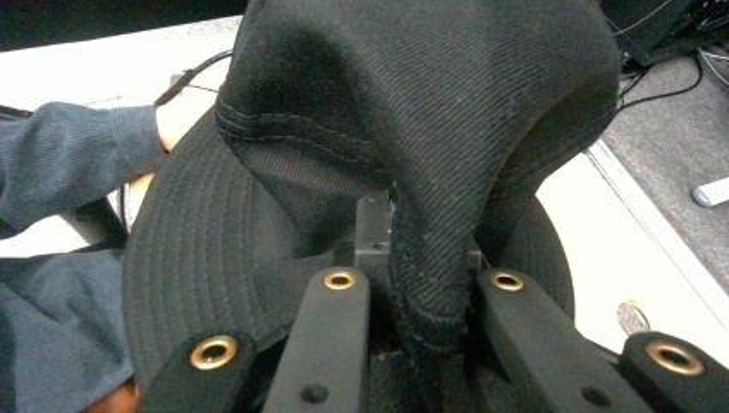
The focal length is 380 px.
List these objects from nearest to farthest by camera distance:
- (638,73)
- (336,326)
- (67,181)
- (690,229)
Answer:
(336,326) → (67,181) → (690,229) → (638,73)

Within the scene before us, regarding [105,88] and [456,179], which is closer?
[456,179]

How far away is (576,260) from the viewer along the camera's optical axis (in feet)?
1.491

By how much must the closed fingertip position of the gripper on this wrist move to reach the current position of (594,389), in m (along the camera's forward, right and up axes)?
(-0.062, 0.022, -0.018)

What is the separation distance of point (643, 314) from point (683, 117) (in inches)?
52.78

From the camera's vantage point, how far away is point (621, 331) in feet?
1.361

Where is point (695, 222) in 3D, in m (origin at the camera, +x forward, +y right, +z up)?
(1.157, 1.034, -0.052)

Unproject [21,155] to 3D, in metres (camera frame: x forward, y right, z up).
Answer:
(0.388, -0.358, 0.053)

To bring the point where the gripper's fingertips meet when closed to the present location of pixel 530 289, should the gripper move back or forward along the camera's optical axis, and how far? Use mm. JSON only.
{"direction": "back", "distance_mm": 39}

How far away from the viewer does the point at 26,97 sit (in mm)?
1114

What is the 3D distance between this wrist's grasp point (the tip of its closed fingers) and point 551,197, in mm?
453

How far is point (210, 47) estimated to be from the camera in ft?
4.096

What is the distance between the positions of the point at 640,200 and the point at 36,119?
4.789ft

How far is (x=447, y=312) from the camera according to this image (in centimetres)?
6.8

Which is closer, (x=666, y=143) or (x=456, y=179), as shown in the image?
(x=456, y=179)

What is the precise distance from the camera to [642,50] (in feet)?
4.370

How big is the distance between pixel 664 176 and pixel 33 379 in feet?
5.242

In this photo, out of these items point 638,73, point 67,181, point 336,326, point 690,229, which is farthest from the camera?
point 638,73

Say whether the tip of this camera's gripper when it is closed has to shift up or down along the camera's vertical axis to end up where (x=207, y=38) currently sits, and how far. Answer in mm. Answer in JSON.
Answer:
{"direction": "up", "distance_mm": 577}

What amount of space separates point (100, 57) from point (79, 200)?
3.429ft

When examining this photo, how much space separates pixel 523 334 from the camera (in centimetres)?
6.1

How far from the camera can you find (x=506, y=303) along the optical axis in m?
0.069

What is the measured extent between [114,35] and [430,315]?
1.584 m

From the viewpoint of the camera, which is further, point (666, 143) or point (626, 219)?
point (666, 143)

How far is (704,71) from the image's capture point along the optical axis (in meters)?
1.481

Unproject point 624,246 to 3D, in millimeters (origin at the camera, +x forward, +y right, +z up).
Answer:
(466, 328, -51)

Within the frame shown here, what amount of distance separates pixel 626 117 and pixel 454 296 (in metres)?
1.624
